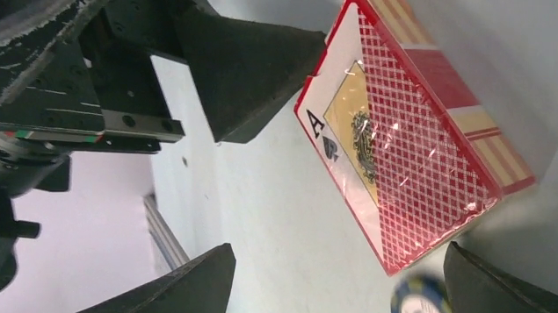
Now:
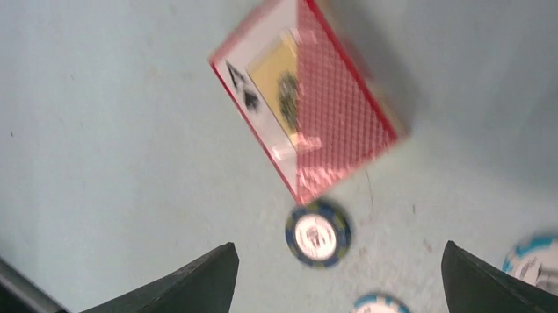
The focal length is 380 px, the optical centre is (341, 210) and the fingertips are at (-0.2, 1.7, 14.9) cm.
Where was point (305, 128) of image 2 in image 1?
[382, 175]
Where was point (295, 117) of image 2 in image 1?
[371, 161]
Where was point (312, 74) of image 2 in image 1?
[383, 104]
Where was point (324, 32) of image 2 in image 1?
[388, 50]
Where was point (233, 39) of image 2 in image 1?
[309, 78]
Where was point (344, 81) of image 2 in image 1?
[419, 108]
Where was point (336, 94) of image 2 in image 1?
[412, 127]
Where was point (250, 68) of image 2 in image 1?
[325, 109]
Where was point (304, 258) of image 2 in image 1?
out of view
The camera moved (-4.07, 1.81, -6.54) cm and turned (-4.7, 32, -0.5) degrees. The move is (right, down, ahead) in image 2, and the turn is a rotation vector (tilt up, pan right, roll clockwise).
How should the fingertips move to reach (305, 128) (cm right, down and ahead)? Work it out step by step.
Same point in image 1: (382, 175)
Lens distortion: small
Corrected for the turn = (382, 175) rotated by (4.7, -32, 0.5) degrees = (156, 136)
Shift in x = 156 - 305 = -149 px
Pixels from centre = 156 - 341 = -185 px
Depth = (focal length × move right - pixels from centre × move ahead) / shift = (380 × (-4.07) - (-185) × (-6.54)) / (-149) = (-1546.6 - 1209.9) / (-149) = -2756.5 / (-149) = 18.5 cm
Right of the camera = (x - centre x) × depth / focal length = (305 - 341) × 18.5 / 380 = -1.8 cm
Down from the camera = (y - centre y) × depth / focal length = (128 - 210) × 18.5 / 380 = -4.0 cm
From the fingertips = (right, down, depth) - fingertips = (-1.8, -4.0, 18.5) - (-0.2, 1.7, 14.9) = (-1.6, -5.7, 3.6) cm
Would the fingertips close on that exact spot? no
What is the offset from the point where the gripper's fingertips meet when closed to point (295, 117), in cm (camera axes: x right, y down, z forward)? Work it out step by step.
Same point in image 1: (371, 161)
Lens distortion: small
Corrected for the turn = (371, 161) rotated by (4.7, -32, 0.5) degrees = (143, 119)
Shift in x = 143 - 295 = -152 px
Pixels from centre = 143 - 341 = -198 px
Depth = (focal length × move right - pixels from centre × move ahead) / shift = (380 × (-4.07) - (-198) × (-6.54)) / (-152) = (-1546.6 - 1294.92) / (-152) = -2841.52 / (-152) = 18.7 cm
Right of the camera = (x - centre x) × depth / focal length = (295 - 341) × 18.7 / 380 = -2.3 cm
Down from the camera = (y - centre y) × depth / focal length = (117 - 210) × 18.7 / 380 = -4.6 cm
From the fingertips = (right, down, depth) - fingertips = (-2.3, -4.6, 18.7) - (-0.2, 1.7, 14.9) = (-2.1, -6.3, 3.8) cm
Would the fingertips close on that exact spot? no
